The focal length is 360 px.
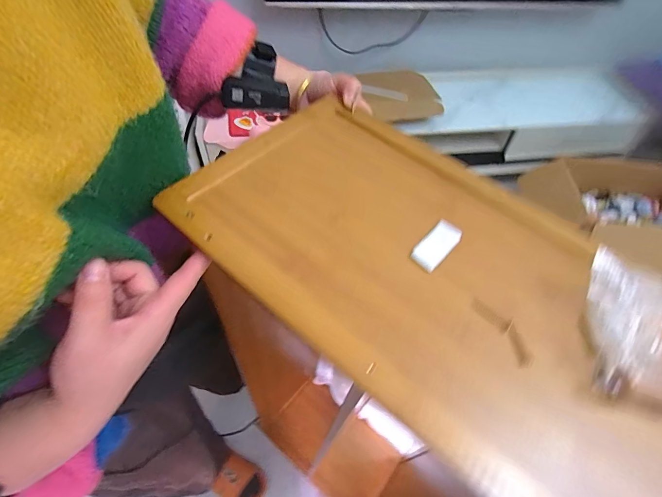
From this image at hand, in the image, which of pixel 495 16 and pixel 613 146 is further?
pixel 613 146

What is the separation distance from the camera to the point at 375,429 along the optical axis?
1.077m

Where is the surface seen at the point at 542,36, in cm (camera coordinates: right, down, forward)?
(88.0, -88.0, 147.9)

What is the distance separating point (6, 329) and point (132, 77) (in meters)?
0.162

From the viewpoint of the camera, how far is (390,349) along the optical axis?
23.1cm

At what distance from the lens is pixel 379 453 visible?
41.27 inches

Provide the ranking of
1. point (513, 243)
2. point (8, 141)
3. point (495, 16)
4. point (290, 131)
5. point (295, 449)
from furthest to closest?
point (495, 16) → point (295, 449) → point (290, 131) → point (513, 243) → point (8, 141)

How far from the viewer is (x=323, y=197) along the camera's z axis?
30.7cm

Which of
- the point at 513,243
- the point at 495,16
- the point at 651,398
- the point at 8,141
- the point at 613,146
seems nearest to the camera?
the point at 8,141

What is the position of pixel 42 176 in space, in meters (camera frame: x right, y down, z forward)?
(-0.154, -0.038, 0.189)

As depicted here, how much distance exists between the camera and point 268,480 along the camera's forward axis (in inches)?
39.81

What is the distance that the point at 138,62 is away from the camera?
22.6 cm

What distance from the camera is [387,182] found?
0.323 m

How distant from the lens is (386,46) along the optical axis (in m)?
1.577

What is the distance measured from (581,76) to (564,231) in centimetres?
166.5

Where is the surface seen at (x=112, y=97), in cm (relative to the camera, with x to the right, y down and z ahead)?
(-13.7, -9.4, 22.3)

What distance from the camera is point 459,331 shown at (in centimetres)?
24.5

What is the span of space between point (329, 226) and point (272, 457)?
98.8cm

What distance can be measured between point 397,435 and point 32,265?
3.575 ft

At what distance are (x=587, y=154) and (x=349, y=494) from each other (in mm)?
1721

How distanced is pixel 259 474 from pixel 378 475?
33.9cm

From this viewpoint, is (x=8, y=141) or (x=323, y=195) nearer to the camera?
(x=8, y=141)

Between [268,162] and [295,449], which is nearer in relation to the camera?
[268,162]
